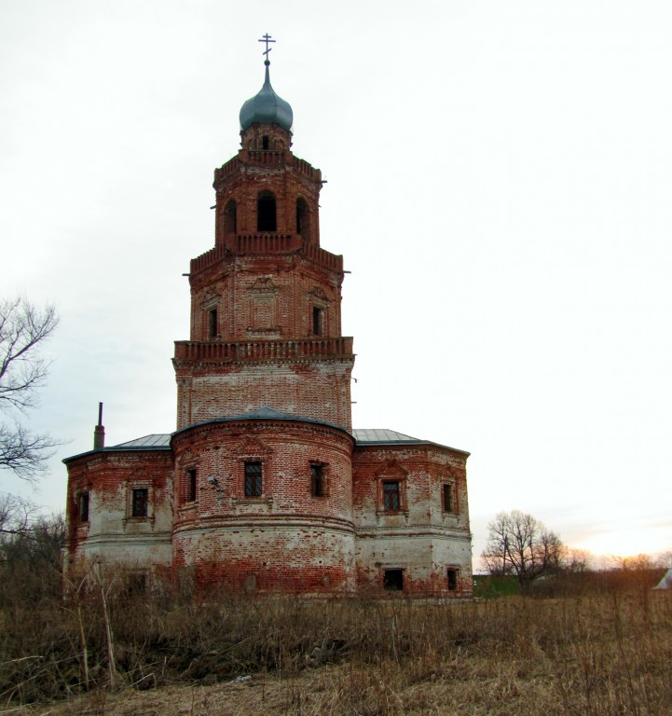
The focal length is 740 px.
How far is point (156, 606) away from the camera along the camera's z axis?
10430 mm

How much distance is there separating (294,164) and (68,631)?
59.0 ft

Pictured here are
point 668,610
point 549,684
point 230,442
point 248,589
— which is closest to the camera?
point 549,684

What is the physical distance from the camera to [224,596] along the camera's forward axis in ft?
35.7

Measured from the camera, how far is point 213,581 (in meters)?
16.8

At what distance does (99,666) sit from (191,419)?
1306 centimetres

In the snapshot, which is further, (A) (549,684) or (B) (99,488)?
(B) (99,488)

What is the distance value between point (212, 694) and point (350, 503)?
12079 mm

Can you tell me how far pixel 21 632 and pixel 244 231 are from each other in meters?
15.9

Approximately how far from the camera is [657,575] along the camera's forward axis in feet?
36.0

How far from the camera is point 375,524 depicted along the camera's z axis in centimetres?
2098

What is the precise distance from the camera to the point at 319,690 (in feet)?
25.1

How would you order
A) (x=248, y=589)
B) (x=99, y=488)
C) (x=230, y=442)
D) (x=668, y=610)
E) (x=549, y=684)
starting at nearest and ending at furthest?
1. (x=549, y=684)
2. (x=668, y=610)
3. (x=248, y=589)
4. (x=230, y=442)
5. (x=99, y=488)

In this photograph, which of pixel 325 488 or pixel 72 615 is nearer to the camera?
pixel 72 615

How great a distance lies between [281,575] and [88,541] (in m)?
7.06

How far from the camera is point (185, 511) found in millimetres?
18094

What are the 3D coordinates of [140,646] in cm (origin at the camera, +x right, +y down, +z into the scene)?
(-239, 353, 902)

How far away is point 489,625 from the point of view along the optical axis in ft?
32.7

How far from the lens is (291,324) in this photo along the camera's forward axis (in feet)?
72.7

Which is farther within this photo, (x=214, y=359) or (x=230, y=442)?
(x=214, y=359)

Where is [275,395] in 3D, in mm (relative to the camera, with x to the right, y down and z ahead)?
(-1745, 1087, 21234)

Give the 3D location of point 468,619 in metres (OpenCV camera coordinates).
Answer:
(1.85, 3.66, 10.31)

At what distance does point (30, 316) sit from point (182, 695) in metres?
13.7
